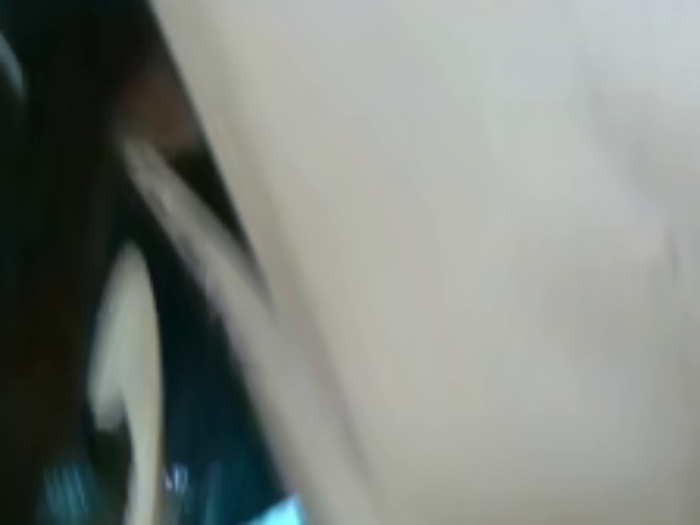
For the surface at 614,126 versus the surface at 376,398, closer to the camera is the surface at 614,126.
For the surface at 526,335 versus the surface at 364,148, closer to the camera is the surface at 364,148.
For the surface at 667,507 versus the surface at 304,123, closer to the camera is the surface at 304,123.
